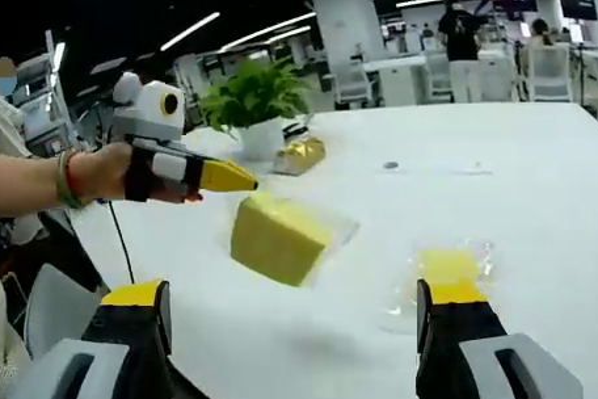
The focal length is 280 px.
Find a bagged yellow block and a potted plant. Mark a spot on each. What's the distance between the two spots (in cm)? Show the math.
Bagged yellow block: at (278, 236), depth ≈ 22.6 cm
Potted plant: at (256, 109), depth ≈ 85.9 cm
Gap in the image plane ≈ 25.1 cm
Depth gap = 85.9 - 22.6 = 63.3 cm
Straight-line distance = √(gap in the image plane² + depth gap²) = √(25.1² + 63.3²) = 68.1 cm
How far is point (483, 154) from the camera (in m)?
0.561
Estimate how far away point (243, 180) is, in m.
0.248
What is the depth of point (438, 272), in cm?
27.4
